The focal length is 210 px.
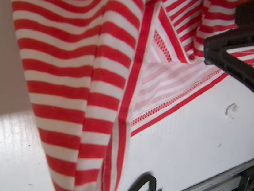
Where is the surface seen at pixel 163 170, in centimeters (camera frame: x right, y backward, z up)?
(4.1, -24.7, -8.3)

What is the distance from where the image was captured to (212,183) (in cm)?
31.5

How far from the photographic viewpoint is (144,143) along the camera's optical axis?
21.6 cm

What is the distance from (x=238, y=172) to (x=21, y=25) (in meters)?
0.366

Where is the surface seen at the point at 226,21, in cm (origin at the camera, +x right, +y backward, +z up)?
(7.2, -18.3, 5.1)

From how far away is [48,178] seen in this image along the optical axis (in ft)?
0.536

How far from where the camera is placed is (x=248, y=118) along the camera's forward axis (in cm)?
31.5

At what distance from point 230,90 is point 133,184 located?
15.3cm

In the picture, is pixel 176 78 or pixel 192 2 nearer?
pixel 192 2

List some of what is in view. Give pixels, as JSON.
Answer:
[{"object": "cloth", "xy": [72, 67]}]

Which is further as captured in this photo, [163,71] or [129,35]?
[163,71]

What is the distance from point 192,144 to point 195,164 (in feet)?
0.116

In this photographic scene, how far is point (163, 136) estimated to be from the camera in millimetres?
230

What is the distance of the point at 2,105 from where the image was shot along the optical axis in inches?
5.06

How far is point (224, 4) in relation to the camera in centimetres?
18.1

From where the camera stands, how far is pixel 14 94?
131 mm
